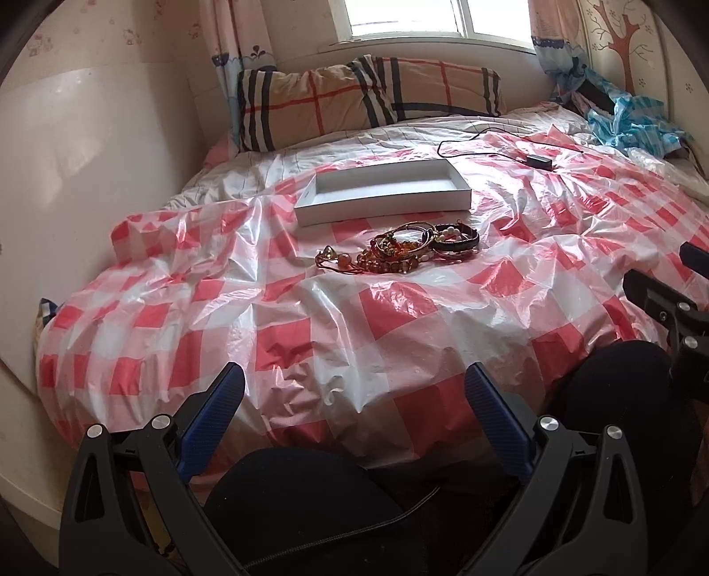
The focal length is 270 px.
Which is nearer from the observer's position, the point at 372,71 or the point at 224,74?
the point at 224,74

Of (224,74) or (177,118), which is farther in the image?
(177,118)

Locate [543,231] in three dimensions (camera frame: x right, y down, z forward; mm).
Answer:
(283, -84, 325)

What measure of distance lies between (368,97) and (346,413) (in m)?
1.126

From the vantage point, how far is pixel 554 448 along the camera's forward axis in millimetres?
49

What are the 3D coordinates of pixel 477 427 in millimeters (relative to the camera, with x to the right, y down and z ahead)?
(89, 98, 160)

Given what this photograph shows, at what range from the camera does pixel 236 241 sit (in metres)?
0.402

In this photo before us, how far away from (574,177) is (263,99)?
3.595 feet

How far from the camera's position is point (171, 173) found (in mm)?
854

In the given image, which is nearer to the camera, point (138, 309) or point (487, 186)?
point (138, 309)

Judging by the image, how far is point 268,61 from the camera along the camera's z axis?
865mm

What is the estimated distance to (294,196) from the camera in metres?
0.600

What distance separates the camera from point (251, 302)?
0.971ft

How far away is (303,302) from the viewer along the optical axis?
0.923ft

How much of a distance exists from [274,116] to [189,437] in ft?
3.753

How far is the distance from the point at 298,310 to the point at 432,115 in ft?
3.551

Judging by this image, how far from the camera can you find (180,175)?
91.2 centimetres
